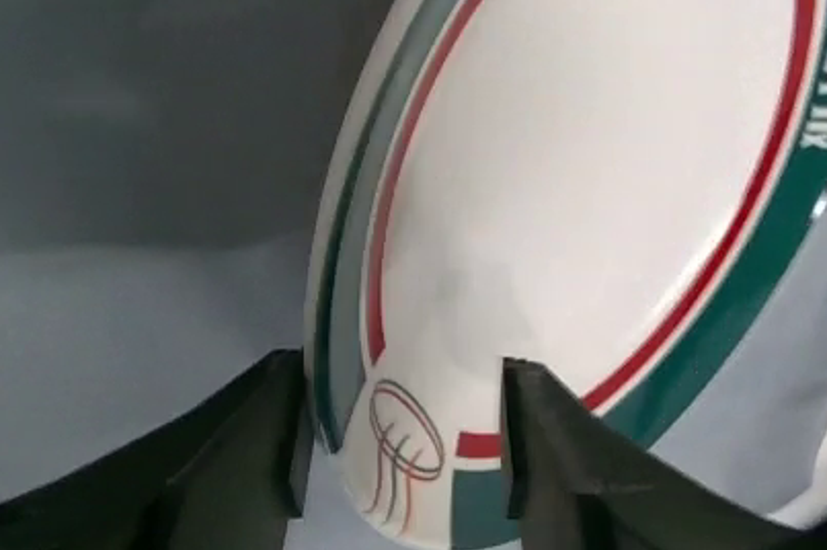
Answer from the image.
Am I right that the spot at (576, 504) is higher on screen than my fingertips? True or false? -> False
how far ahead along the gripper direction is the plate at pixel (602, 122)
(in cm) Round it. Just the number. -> 7
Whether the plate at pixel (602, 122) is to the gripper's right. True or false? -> True
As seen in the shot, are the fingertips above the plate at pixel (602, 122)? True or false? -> False
